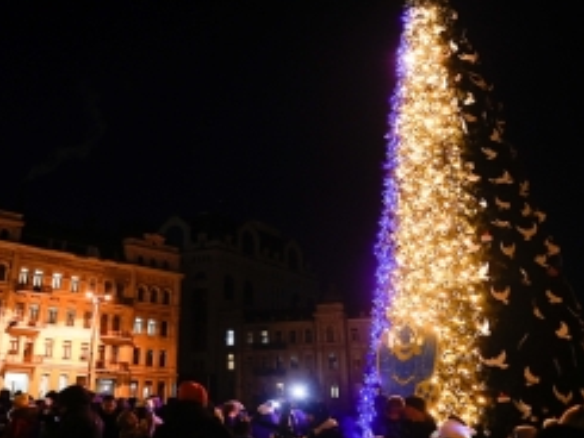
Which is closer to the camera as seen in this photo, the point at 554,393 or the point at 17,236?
the point at 554,393

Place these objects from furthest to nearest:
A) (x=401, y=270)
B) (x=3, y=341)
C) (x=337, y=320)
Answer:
(x=337, y=320) > (x=3, y=341) > (x=401, y=270)

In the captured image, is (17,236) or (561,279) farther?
(17,236)

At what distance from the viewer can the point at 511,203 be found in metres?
14.6

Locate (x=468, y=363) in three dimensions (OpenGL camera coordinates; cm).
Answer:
(330, -280, -1369)

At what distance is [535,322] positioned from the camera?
13.5 meters

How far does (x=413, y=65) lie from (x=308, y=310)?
138 ft

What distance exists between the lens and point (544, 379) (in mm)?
13166

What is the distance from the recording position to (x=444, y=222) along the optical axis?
14.7 m

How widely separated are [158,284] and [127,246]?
176 inches

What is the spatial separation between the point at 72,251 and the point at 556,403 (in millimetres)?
42793

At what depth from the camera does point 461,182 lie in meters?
14.7

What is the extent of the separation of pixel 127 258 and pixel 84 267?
5063mm

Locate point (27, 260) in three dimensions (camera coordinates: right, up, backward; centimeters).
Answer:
(-2054, -338, -4481)

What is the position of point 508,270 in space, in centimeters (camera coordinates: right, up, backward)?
(419, -96, -1397)

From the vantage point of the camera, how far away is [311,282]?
7142cm

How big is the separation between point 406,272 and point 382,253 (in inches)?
53.1

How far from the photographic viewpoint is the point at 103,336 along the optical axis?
1887 inches

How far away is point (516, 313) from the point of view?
44.8 ft

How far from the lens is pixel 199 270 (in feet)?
196

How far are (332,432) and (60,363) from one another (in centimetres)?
4102

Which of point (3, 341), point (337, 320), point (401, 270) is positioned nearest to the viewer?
point (401, 270)

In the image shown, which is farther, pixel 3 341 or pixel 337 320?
pixel 337 320
